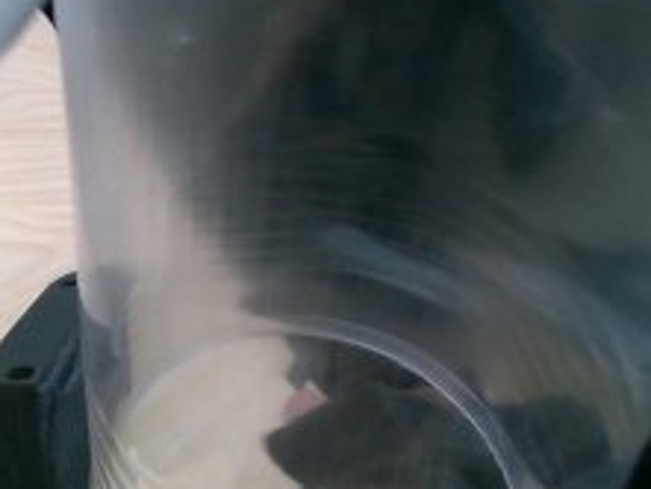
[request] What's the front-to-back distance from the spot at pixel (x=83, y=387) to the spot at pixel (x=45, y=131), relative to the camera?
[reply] 347 millimetres
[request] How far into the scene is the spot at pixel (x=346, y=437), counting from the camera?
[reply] 67 millimetres
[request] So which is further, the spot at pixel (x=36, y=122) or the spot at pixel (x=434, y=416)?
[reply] the spot at pixel (x=36, y=122)
